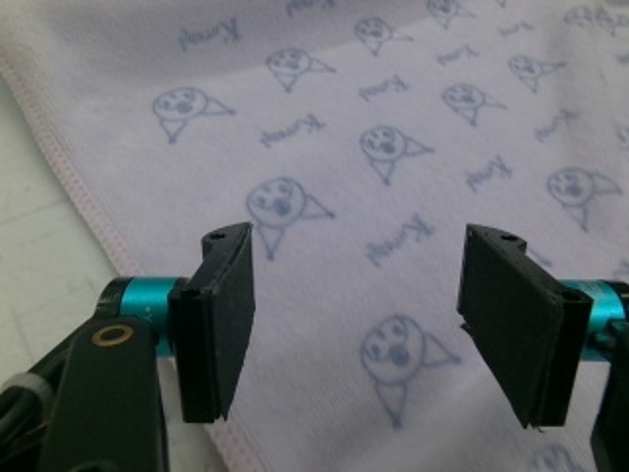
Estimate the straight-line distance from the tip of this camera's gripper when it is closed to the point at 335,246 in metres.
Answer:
0.03

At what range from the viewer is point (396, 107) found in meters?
0.19

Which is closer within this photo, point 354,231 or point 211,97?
point 354,231

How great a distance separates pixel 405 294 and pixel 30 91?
0.15 meters

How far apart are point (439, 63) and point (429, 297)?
0.437 feet

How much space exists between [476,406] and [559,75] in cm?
19.0

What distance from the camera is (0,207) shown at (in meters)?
0.13

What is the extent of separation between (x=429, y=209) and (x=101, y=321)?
0.385ft

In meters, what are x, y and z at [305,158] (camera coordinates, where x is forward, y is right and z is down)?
(0.160, -0.003, -0.029)

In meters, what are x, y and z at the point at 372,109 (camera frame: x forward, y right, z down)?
(0.183, 0.025, -0.055)

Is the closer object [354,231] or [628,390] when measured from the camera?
[628,390]

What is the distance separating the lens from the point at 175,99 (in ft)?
0.55

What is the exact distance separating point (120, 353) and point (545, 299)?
2.62 inches

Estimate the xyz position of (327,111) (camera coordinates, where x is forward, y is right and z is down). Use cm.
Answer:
(17.8, 0.5, -5.2)

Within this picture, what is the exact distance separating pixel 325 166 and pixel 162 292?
0.10 metres

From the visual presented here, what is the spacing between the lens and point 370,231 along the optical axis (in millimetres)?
146

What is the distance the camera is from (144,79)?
171 mm

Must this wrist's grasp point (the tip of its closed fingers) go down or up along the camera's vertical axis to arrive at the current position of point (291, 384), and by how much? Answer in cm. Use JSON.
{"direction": "down", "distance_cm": 3.3}

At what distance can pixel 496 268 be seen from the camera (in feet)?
0.28

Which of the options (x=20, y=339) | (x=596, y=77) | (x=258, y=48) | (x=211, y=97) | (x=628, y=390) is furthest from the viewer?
(x=596, y=77)

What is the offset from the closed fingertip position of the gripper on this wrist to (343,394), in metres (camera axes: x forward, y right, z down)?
(0.001, -0.003, 0.036)

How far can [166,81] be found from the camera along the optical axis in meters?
0.17

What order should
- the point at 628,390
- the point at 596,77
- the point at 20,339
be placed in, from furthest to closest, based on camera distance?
the point at 596,77, the point at 20,339, the point at 628,390

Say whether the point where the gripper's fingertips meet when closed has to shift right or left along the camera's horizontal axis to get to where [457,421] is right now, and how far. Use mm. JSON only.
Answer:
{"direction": "right", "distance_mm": 27}

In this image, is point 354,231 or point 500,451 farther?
point 354,231

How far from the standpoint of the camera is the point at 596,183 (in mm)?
177

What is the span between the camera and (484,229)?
0.312 feet
